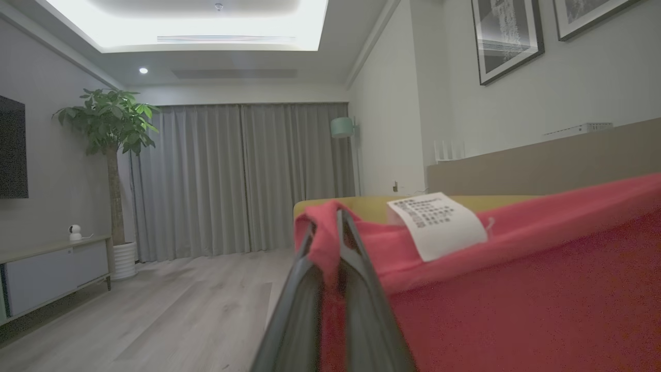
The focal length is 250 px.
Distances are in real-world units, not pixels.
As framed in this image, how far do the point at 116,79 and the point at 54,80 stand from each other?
0.97m

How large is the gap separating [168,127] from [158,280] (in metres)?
1.98

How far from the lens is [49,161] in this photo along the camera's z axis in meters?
2.02

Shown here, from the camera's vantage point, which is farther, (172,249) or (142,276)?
(172,249)

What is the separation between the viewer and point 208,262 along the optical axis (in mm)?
3017

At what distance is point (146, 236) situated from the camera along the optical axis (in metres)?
3.22

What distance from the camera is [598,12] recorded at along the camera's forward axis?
88.9cm

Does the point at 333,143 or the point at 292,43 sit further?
the point at 333,143

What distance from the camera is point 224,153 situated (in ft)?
11.10

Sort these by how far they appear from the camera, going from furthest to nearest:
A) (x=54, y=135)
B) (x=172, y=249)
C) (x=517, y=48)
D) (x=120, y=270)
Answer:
(x=172, y=249), (x=120, y=270), (x=54, y=135), (x=517, y=48)

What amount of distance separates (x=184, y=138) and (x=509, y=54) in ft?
11.47

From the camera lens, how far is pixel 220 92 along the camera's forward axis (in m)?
3.33

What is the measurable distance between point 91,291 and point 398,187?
2.89m

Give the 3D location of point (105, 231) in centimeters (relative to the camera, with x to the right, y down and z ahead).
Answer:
(-240.5, 36.7, 262.4)

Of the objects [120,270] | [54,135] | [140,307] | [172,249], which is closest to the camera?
[140,307]

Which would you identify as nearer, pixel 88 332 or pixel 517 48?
pixel 517 48

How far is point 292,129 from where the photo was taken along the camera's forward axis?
3.55 m

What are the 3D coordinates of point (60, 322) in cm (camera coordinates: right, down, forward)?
(-180.4, 83.6, 157.5)

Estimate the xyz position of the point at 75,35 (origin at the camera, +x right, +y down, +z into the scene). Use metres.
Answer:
(-2.313, -1.471, 2.131)

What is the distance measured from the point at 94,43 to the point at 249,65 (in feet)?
4.87

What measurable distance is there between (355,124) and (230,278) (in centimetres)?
243.2

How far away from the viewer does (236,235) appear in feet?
11.19

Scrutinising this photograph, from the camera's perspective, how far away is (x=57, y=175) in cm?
209.1
